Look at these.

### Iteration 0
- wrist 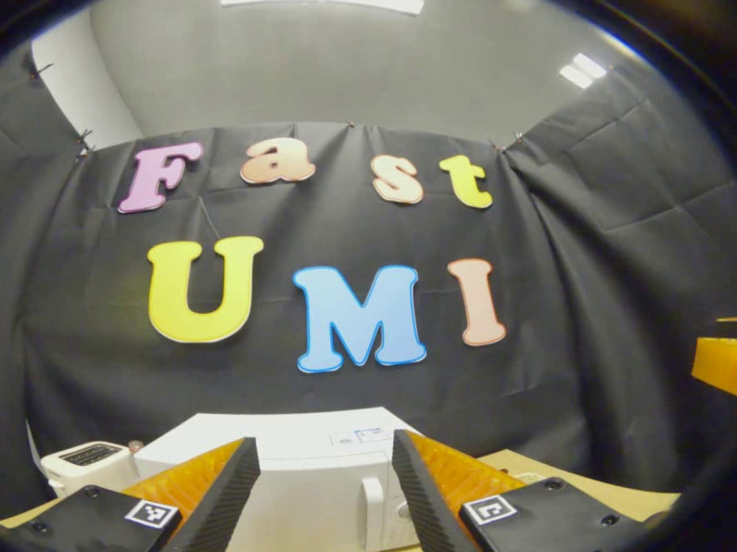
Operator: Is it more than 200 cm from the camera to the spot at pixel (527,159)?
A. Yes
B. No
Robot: B
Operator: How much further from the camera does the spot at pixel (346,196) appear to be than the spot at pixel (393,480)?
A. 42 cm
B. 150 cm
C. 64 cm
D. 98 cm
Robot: C
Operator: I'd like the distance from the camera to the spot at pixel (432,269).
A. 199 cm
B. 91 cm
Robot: B

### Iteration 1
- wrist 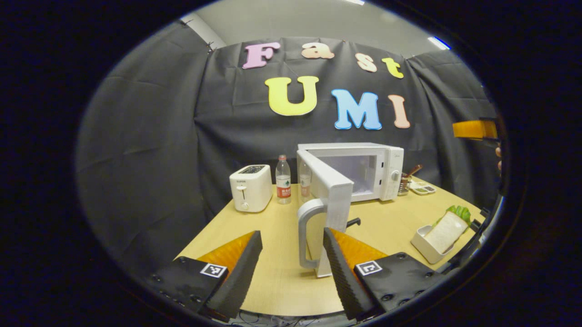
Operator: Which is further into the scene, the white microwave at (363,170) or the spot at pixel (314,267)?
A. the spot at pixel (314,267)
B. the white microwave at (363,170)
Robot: B
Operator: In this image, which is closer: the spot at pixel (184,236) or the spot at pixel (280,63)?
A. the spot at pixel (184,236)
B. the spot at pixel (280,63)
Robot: A

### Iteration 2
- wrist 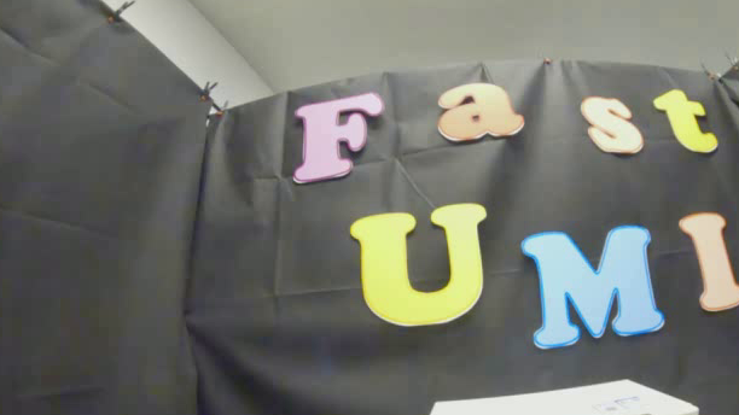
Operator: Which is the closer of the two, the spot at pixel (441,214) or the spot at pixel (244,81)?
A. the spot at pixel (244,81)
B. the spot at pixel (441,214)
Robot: B

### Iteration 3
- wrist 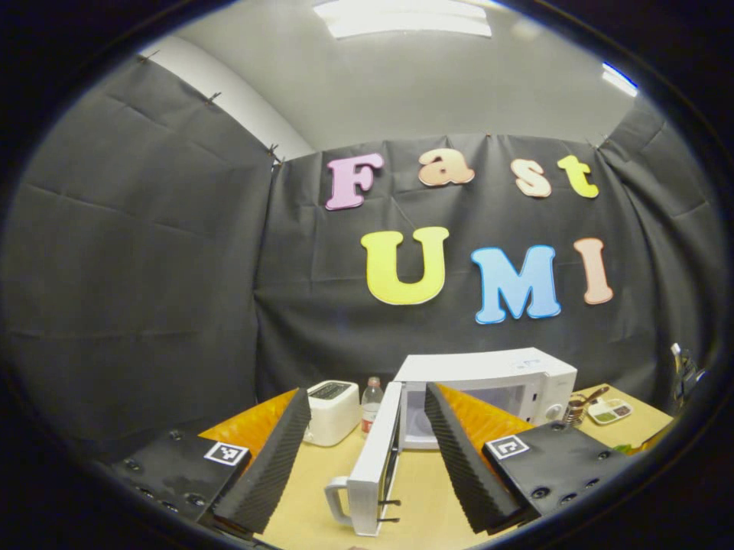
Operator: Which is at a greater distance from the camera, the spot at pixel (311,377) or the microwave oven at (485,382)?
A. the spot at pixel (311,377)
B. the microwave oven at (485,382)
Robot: A
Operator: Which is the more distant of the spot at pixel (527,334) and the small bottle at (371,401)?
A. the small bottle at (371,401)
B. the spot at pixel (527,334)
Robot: B
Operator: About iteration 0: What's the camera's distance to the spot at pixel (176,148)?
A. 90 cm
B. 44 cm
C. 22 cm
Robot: A
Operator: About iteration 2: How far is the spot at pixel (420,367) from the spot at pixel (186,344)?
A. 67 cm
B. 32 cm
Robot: A
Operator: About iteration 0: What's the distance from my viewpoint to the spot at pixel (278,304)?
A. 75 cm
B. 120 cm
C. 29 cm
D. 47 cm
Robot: A
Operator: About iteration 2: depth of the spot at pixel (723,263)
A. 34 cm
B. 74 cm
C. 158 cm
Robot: B
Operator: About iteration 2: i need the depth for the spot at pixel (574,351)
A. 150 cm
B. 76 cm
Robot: B
